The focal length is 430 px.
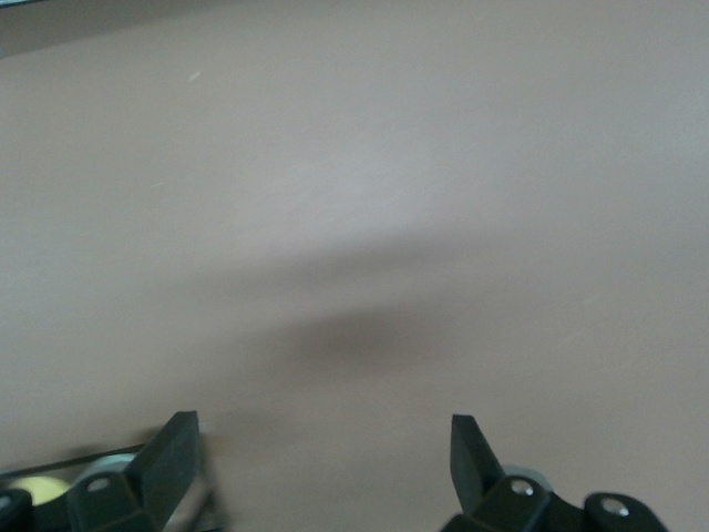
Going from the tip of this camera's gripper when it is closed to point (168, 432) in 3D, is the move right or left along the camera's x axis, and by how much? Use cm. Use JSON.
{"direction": "left", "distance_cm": 4.7}

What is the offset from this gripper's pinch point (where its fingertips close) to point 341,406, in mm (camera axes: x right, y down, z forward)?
(-5, 83, 278)

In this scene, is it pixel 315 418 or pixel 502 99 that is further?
pixel 315 418

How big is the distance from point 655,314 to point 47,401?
2.073 ft

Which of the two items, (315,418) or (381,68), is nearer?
(381,68)

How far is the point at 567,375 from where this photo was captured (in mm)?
440

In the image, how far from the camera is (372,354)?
436mm

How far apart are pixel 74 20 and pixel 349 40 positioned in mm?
258

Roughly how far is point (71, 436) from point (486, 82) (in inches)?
21.72

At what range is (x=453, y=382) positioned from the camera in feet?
1.444

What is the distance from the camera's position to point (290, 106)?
408 mm

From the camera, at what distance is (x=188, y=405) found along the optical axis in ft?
1.447

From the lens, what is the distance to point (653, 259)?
42.7 centimetres

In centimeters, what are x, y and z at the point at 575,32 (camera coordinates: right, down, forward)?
(20.7, -22.3, 40.2)

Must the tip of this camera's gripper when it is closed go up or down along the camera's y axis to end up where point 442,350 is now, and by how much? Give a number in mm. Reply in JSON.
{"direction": "down", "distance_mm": 25}

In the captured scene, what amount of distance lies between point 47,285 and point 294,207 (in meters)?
0.261

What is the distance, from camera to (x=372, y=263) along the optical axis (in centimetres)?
42.5

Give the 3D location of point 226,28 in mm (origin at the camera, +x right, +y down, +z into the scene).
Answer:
(-123, -225, 400)

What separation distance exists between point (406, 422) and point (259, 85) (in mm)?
366

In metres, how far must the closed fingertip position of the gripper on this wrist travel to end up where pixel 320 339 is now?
0.272

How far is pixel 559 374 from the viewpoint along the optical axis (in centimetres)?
44.0

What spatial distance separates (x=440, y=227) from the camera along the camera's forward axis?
422 mm

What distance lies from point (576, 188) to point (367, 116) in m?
0.217

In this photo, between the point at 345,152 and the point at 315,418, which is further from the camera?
the point at 315,418

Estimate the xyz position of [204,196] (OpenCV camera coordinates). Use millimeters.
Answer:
(-149, -69, 417)
